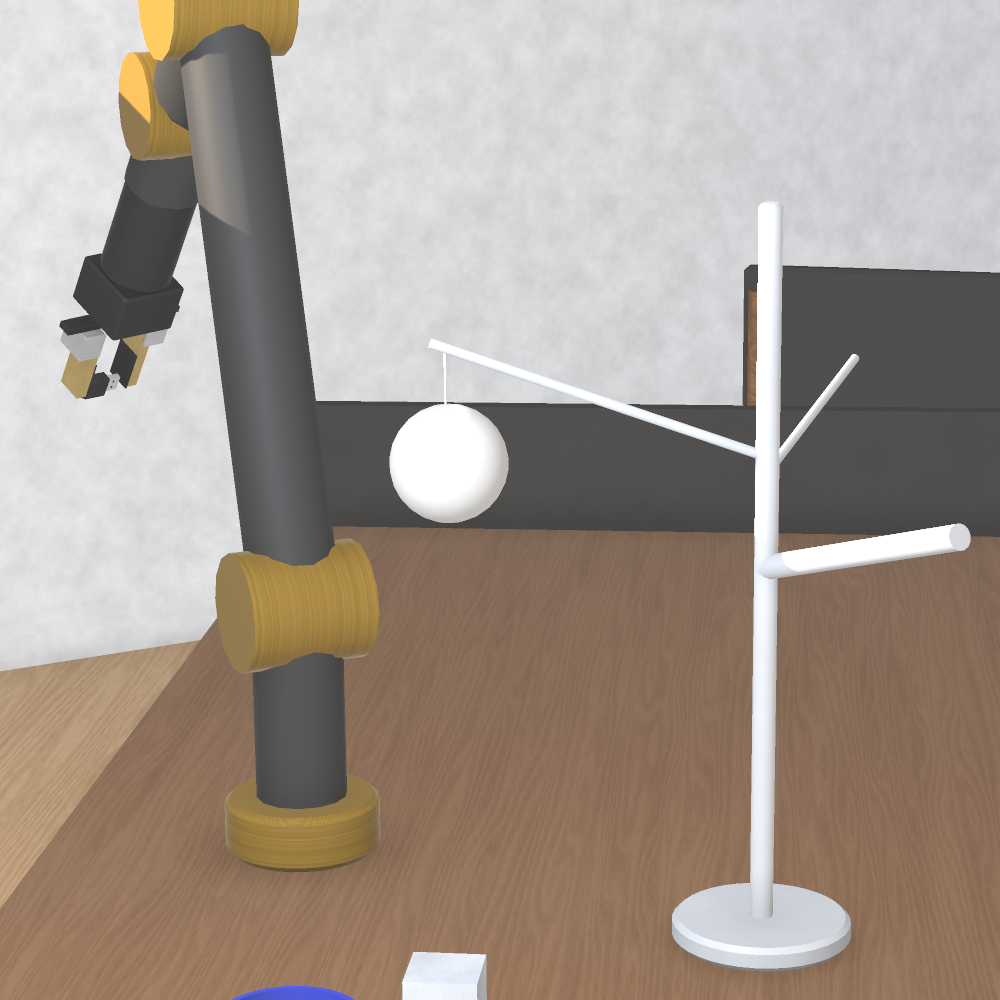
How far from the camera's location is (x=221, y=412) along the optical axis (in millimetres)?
4643

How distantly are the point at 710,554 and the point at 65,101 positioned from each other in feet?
7.714

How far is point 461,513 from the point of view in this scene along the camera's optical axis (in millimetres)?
1425

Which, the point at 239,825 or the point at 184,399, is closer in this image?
the point at 239,825

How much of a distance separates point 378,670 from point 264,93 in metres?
0.555

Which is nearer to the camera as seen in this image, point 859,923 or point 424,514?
point 424,514

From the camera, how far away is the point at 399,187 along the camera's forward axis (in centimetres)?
472.0

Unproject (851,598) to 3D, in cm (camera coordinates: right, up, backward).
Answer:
(29.3, -8.2, -220.1)

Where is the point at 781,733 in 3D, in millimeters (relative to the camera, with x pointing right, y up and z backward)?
(198, -165, -1864)

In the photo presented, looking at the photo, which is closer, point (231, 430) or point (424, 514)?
point (424, 514)

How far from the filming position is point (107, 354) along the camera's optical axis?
14.826 feet

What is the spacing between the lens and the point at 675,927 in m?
1.499

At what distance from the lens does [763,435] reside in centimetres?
143.7

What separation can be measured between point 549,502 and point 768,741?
96.7 centimetres

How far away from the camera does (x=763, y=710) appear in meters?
1.474

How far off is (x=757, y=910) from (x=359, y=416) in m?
1.016

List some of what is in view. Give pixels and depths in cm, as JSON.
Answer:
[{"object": "ball", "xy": [448, 463], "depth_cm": 140.9}]

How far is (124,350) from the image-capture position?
197.5 centimetres
